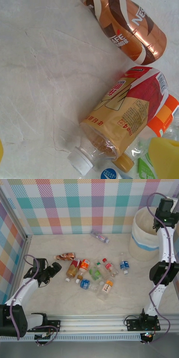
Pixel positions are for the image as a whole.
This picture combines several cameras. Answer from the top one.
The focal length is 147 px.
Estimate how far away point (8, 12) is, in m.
0.160
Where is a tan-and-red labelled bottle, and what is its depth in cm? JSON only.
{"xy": [125, 112], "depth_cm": 18.4}
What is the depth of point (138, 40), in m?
0.202
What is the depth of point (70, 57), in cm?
20.4
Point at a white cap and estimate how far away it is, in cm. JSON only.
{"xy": [80, 162], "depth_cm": 16.8}
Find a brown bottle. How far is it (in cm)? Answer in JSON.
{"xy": [128, 26], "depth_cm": 19.3}
